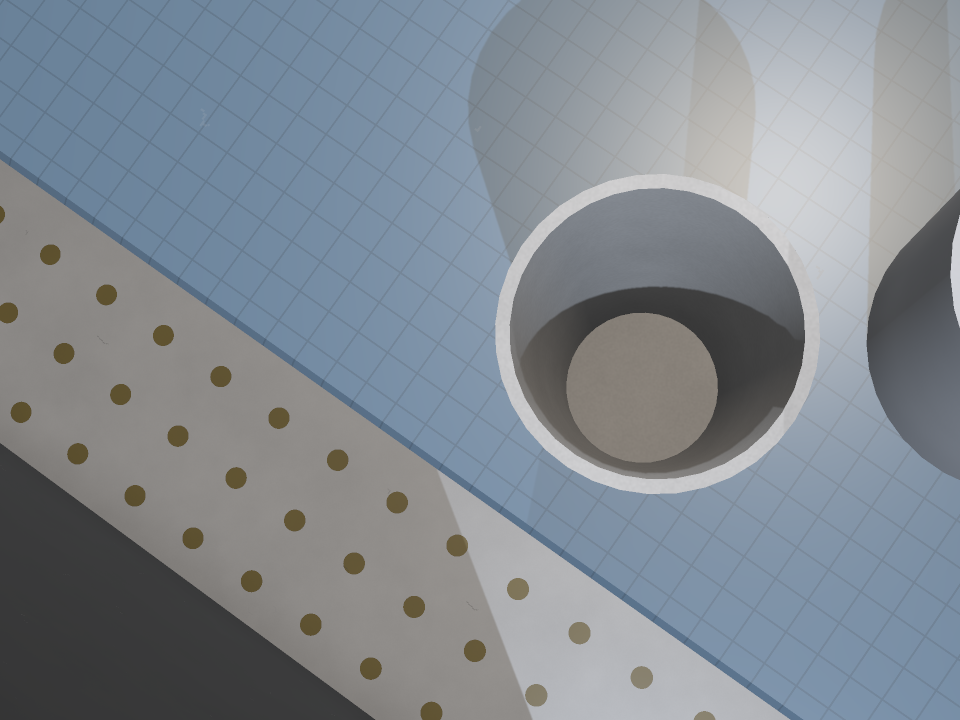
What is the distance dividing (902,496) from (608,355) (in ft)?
0.283

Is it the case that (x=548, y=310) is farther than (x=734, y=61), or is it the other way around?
(x=734, y=61)

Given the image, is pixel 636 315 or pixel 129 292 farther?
pixel 129 292

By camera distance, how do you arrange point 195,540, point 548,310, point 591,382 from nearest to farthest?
1. point 548,310
2. point 591,382
3. point 195,540

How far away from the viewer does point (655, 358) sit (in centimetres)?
44.3

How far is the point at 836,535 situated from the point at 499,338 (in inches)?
5.61

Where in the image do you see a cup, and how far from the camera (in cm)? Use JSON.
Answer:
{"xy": [657, 334], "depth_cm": 44.4}

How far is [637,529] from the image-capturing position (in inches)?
17.39

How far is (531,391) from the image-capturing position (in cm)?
35.8

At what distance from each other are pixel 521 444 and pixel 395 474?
2.454 feet

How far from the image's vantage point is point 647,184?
1.123 ft

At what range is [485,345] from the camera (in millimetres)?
451

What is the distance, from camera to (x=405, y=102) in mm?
461

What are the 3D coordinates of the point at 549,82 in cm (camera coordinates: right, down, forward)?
(1.9, -7.7, 45.9)

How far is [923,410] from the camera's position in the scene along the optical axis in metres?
0.399

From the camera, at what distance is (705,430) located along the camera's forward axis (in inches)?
17.21

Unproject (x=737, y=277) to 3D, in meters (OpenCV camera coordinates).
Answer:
(0.059, -0.019, 0.376)

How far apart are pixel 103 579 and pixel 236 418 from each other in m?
0.228
